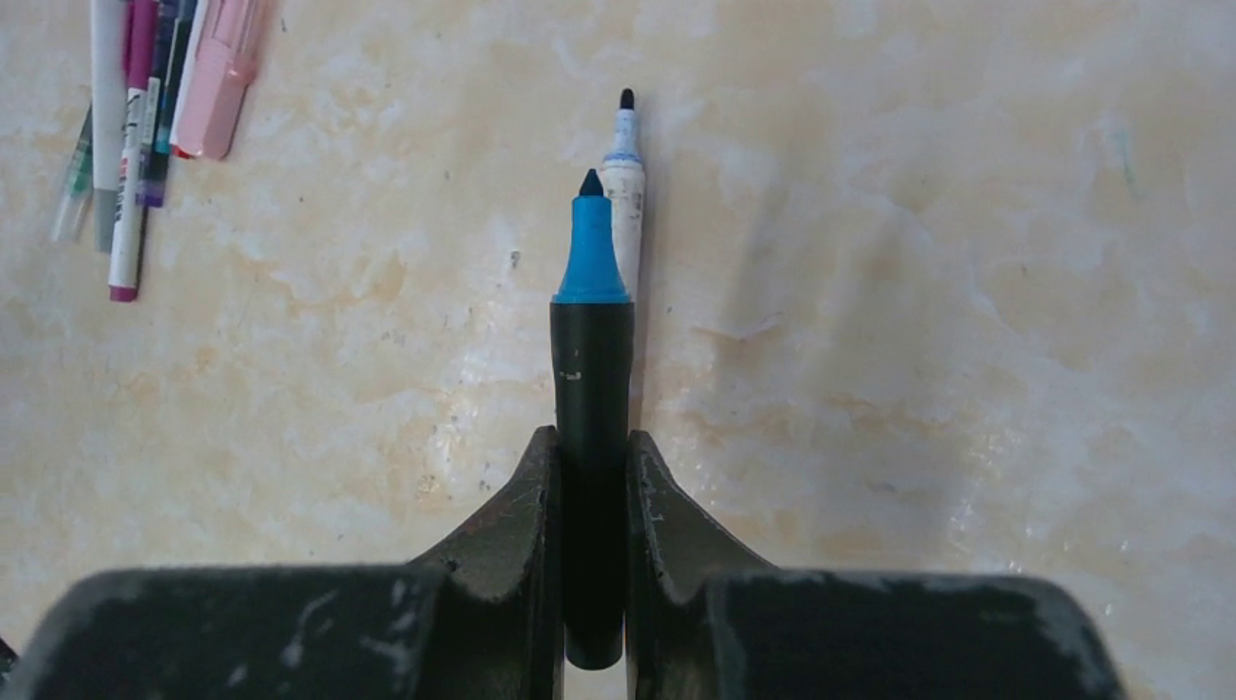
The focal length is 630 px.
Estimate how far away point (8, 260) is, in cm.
34.7
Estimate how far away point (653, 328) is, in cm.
20.7
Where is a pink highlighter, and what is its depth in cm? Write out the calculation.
Position in the image: (225, 72)
Edges: (195, 72), (249, 82)
Apparent span = √((249 - 195)² + (82 - 72)²) = 55 px
Real span ≈ 2.3 cm
Depth = focal length · real span / apparent span = 630 · 2.3 / 55 = 26.3 cm
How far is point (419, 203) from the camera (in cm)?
24.2
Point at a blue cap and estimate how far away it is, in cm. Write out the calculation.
Position in the image: (589, 280)
Edges: (591, 196), (591, 302)
Apparent span = 302 - 196 = 106 px
Real span ≈ 2.1 cm
Depth = focal length · real span / apparent span = 630 · 2.1 / 106 = 12.5 cm
